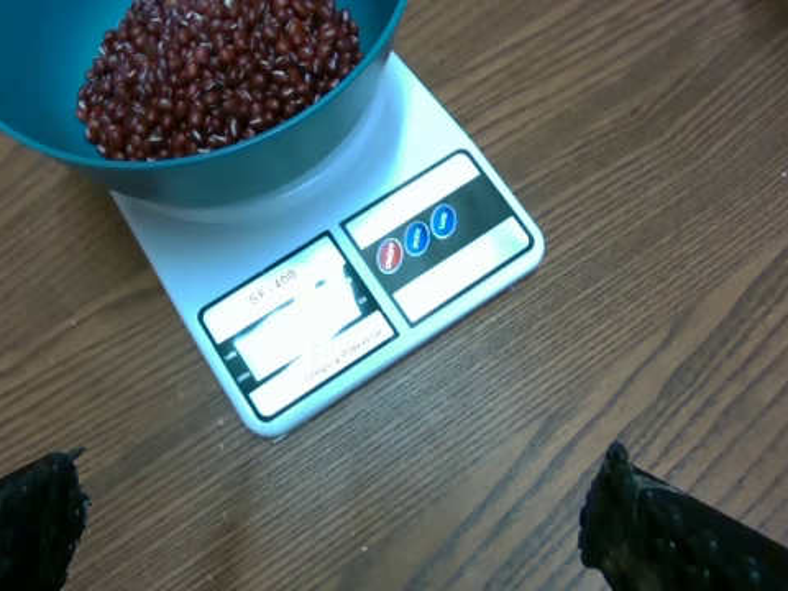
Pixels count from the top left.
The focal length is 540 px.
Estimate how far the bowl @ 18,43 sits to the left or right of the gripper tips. left by 5 inches
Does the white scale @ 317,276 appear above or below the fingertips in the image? above
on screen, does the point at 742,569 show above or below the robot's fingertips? below
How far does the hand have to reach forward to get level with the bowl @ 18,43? 6 inches
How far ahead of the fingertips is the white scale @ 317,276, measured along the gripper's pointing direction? 6 inches
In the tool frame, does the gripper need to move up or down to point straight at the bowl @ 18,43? up
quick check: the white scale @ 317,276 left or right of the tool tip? left
